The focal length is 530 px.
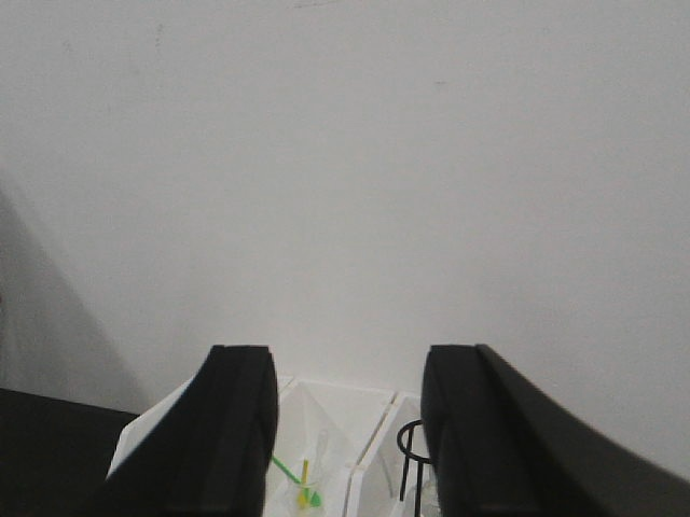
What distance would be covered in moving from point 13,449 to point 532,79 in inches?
37.62

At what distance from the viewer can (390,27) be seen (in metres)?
0.648

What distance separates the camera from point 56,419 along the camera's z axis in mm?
961

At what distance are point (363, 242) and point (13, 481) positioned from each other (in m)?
0.631

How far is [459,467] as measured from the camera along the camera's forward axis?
3.22 inches

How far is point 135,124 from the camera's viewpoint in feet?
2.685

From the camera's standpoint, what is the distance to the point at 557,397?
2.212 ft

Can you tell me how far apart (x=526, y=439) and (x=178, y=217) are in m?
0.802

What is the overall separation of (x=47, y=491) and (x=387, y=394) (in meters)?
0.506

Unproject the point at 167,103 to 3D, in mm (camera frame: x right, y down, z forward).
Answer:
(-260, -206, 788)

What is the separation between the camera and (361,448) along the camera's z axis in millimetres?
637

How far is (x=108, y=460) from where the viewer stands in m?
0.830

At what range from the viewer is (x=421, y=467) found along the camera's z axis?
1.904 feet

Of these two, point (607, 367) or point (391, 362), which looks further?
point (391, 362)

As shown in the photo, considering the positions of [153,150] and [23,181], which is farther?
[23,181]

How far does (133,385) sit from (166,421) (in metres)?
0.951

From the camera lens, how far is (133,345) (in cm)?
92.7

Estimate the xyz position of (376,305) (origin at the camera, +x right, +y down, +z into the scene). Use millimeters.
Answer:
(46, 88, 741)

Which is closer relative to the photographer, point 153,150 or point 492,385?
point 492,385

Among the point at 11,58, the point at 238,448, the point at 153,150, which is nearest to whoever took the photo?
the point at 238,448

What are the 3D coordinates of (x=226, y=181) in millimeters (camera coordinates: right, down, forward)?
(-172, -90, 782)

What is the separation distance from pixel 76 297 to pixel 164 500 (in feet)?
3.244

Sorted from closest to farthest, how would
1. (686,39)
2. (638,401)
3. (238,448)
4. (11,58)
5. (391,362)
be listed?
1. (238,448)
2. (686,39)
3. (638,401)
4. (391,362)
5. (11,58)
